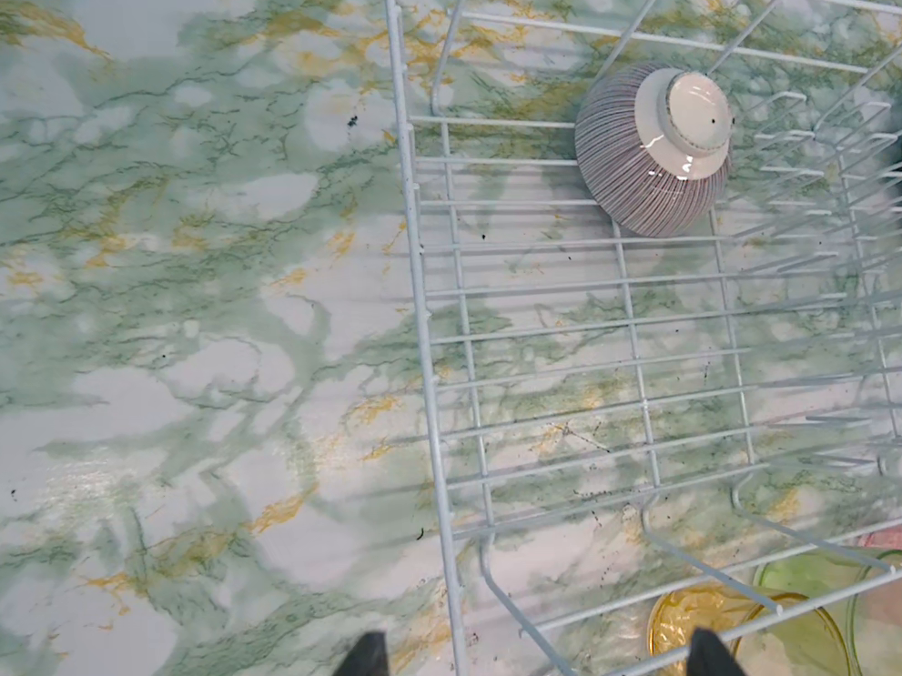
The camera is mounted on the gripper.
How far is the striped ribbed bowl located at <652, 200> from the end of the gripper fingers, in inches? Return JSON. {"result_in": 12.5}
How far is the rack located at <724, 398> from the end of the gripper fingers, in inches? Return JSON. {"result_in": 14.9}
